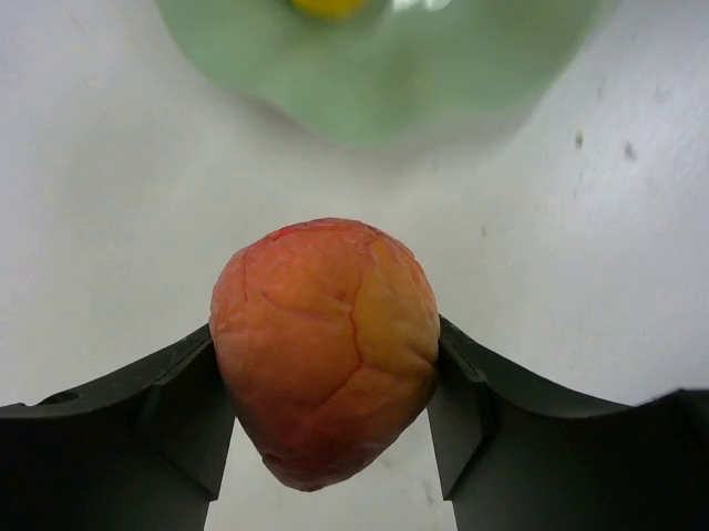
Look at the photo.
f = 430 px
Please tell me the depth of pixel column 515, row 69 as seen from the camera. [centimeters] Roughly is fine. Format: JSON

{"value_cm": 23}

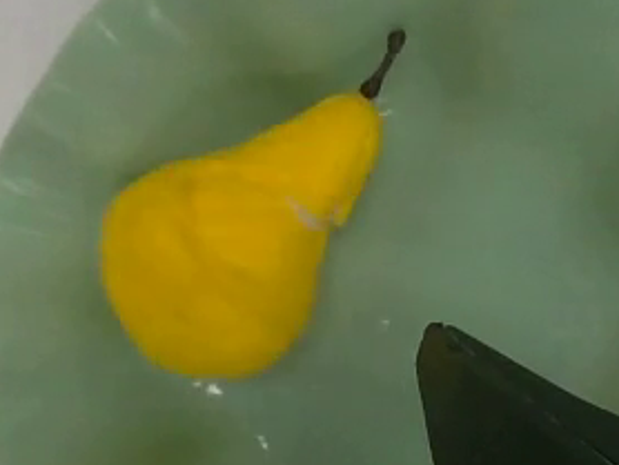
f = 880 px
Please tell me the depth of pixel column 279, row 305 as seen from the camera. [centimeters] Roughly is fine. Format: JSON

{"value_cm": 23}

